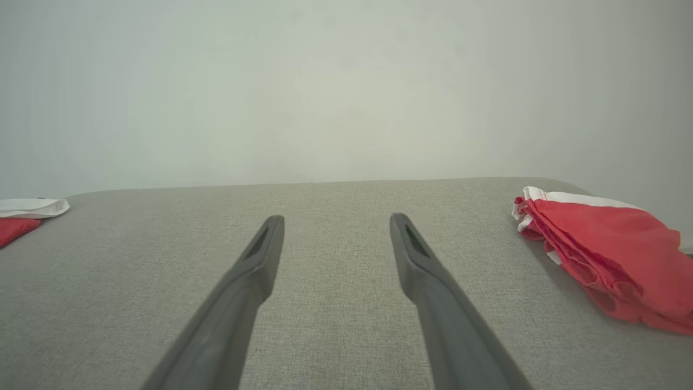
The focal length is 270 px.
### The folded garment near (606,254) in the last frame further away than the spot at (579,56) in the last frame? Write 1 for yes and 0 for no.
0

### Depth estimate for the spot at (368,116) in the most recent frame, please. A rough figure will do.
Looks like 58 centimetres.

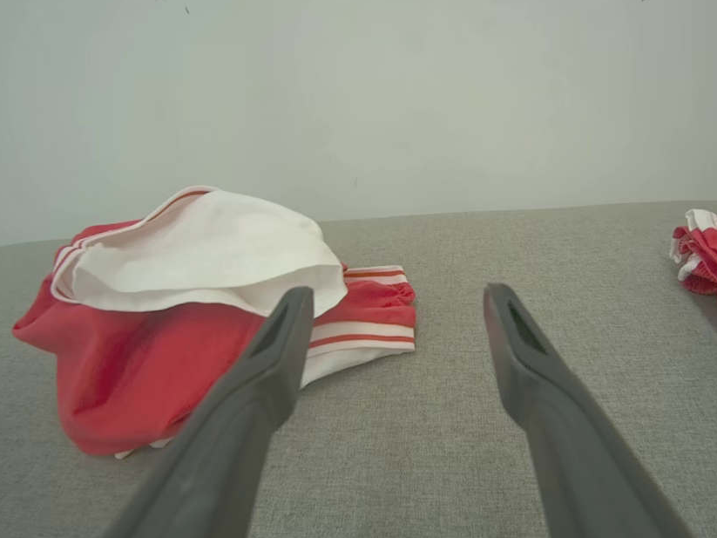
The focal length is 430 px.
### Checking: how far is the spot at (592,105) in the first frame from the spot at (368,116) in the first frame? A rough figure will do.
It's about 46 centimetres.

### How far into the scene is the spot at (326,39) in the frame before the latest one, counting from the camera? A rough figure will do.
I'd estimate 52 centimetres.

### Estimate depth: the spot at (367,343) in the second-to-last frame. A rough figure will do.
Close to 20 centimetres.

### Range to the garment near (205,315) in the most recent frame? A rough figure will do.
Roughly 22 centimetres.

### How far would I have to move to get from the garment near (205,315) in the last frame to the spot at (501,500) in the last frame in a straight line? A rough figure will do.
They're about 17 centimetres apart.

